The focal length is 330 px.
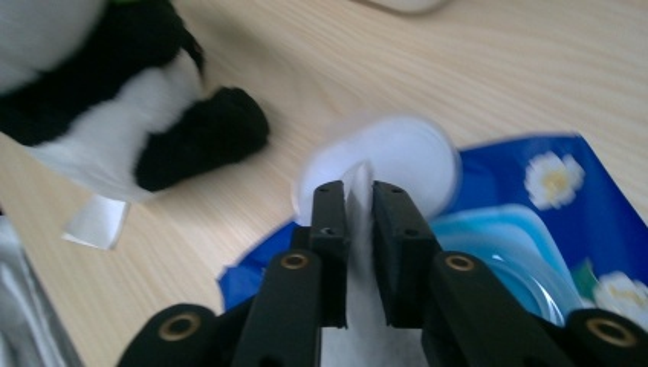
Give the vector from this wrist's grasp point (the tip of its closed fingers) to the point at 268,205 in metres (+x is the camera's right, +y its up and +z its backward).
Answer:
(-0.047, -0.009, -0.116)

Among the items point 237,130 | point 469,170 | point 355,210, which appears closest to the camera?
point 355,210

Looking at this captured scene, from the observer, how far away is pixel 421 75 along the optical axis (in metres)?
0.23

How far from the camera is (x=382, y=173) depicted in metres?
0.17

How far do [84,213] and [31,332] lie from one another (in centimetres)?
15.0

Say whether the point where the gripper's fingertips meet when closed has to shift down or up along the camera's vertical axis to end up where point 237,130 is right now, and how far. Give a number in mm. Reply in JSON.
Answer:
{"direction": "up", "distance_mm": 40}

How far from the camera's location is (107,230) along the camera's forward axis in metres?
0.26

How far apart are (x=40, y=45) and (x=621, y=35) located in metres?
0.31

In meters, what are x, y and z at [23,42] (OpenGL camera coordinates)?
(-0.127, 0.060, -0.140)

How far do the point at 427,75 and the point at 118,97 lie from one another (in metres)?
0.19

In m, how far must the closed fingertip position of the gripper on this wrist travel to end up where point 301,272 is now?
0.05

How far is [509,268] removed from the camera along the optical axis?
0.14 metres

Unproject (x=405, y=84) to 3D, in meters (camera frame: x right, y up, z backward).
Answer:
(0.057, 0.069, -0.231)

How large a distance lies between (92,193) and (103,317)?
0.336 feet

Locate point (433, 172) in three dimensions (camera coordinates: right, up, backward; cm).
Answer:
(5.3, 0.6, -16.2)

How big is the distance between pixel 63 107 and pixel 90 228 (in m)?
0.13

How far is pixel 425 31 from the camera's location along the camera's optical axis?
0.24 meters

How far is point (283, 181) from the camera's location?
232 mm

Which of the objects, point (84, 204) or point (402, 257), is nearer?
point (402, 257)

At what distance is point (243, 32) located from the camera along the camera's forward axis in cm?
29.0

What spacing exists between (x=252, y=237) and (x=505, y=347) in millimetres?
193

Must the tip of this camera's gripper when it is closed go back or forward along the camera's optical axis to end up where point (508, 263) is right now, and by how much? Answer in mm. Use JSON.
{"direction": "forward", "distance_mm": 25}

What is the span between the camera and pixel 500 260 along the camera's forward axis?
0.457ft

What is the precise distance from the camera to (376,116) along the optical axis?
230mm

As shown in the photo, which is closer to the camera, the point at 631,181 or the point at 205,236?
the point at 631,181

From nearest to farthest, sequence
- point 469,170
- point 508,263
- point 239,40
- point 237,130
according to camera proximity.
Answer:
point 508,263 → point 469,170 → point 237,130 → point 239,40

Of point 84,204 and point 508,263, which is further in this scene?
point 84,204
